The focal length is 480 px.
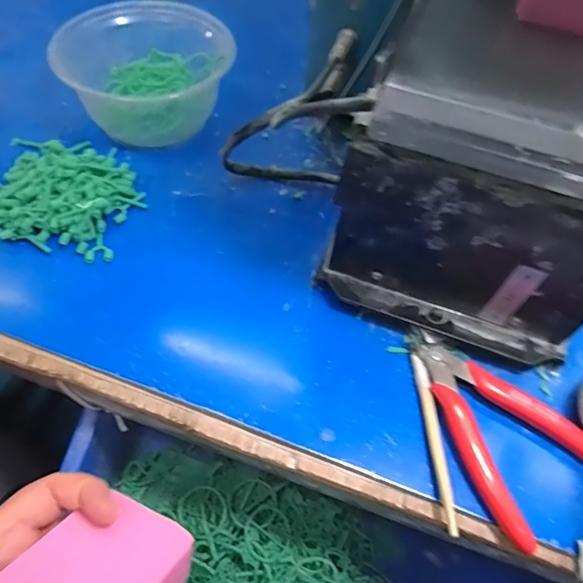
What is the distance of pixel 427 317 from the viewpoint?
0.305 m

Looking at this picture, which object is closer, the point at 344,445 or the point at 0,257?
the point at 344,445

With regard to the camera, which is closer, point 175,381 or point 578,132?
point 578,132

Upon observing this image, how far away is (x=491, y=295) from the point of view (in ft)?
0.944

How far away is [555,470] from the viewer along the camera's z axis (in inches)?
10.61

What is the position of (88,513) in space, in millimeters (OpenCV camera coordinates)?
(-94, 103, 212)

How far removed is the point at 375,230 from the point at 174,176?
18.0 cm

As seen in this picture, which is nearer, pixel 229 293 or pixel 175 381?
pixel 175 381

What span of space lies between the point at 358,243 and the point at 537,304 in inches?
4.14

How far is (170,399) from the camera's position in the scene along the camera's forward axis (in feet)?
0.900

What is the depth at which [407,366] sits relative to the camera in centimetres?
29.7

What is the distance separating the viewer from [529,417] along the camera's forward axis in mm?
277

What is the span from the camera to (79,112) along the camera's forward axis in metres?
0.412

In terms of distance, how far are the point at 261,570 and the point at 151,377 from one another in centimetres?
16.5

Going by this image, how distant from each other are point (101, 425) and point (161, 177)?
19.2 centimetres

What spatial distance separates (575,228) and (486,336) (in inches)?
3.48

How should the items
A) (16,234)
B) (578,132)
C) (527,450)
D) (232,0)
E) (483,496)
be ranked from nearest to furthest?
(578,132) → (483,496) → (527,450) → (16,234) → (232,0)

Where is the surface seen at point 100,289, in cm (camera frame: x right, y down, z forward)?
(-12.8, -0.1, 31.7)

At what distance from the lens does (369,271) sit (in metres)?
0.308

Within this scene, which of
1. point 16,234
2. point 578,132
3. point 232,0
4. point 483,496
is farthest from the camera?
point 232,0

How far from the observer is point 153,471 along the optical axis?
36.2cm

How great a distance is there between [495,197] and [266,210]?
0.177 m

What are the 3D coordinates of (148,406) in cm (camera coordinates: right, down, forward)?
(-8.3, 6.7, 27.2)
